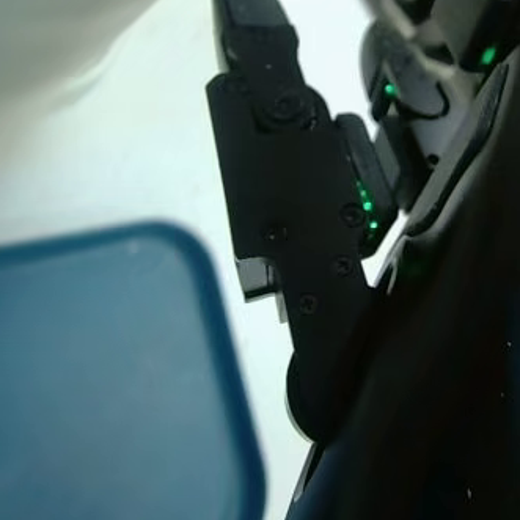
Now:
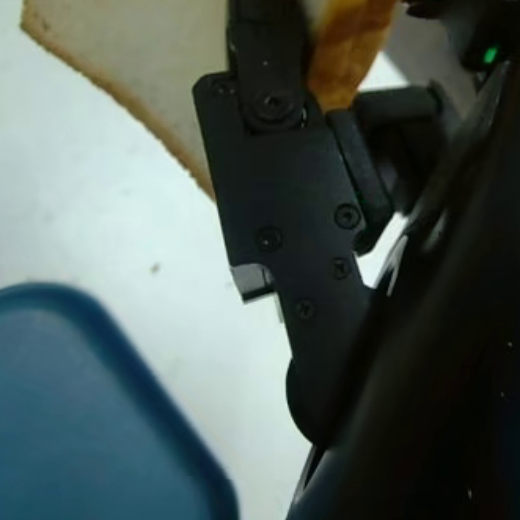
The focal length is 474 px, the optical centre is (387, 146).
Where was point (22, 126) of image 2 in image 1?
[193, 126]
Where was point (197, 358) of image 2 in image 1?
[261, 349]
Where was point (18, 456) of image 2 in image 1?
[123, 353]
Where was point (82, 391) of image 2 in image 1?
[179, 327]
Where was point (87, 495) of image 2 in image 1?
[157, 415]
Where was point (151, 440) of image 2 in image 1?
[214, 395]
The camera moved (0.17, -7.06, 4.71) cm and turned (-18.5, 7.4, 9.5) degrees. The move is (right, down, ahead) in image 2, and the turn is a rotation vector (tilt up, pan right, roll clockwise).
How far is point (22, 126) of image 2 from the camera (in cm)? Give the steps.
Match in image 1: (193, 126)
Lens distortion: small
Without the rotation = (193, 126) rotated by (18.5, -7.4, -9.5) degrees = (88, 2)
Shift in y = 2 - 126 = -124 px
Pixels from centre = 2 - 146 = -144 px
Depth = (focal length * move down - pixels from centre * move ahead) / shift = (474 * (-7.06) - (-144) * 4.71) / (-124) = (-3346.44 - (-678.24)) / (-124) = -2668.2 / (-124) = 21.5 cm
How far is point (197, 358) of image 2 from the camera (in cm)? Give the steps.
Match in image 1: (261, 349)
Lens distortion: small
Without the rotation = (261, 349) rotated by (18.5, -7.4, -9.5) degrees = (229, 211)
Shift in y = 211 - 358 = -147 px
Pixels from centre = 211 - 146 = 65 px
Depth = (focal length * move down - pixels from centre * move ahead) / shift = (474 * (-7.06) - 65 * 4.71) / (-147) = (-3346.44 - 306.15) / (-147) = -3652.59 / (-147) = 24.8 cm
